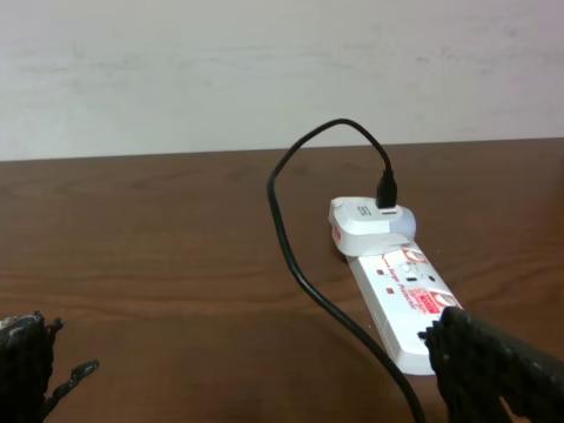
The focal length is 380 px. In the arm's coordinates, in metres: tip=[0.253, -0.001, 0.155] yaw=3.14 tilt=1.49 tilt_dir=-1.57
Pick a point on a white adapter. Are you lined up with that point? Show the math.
White adapter: pixel (367, 223)
Where the gripper would land if lowered vertically: below the image
Gap right in the image: about 0.110 m
Gap up in the image: about 0.221 m
Image right, in the arm's axes = (cos(yaw), sin(yaw)) = (cos(3.14), sin(3.14)) = (-1.000, 0.002)
Image up, in the arm's axes = (-sin(yaw), cos(yaw)) = (-0.002, -1.000)
Move = gap right * image right + gap up * image up = 0.110 * (-1.000, 0.002) + 0.221 * (-0.002, -1.000) = (-0.110, -0.221) m
New position = tip + move = (0.253, -0.001) + (-0.110, -0.221) = (0.143, -0.222) m
Distance to move = sqrt((-0.110)^2 + (-0.221)^2) = 0.247 m
Lined up (within 0.02 m)? 0.247 >= 0.02, so no
